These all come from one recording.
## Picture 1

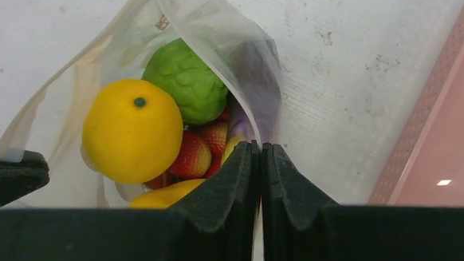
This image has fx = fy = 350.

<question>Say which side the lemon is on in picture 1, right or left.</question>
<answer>Left</answer>
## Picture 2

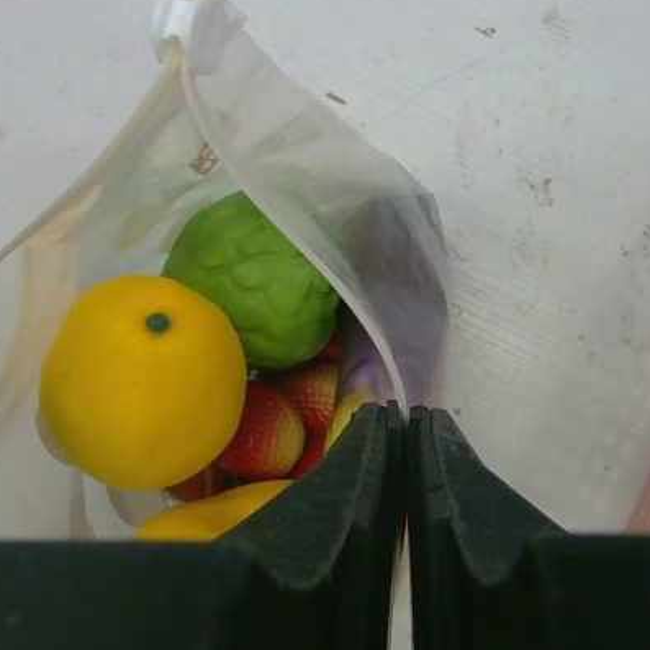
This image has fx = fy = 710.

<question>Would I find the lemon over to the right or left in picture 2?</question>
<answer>Left</answer>
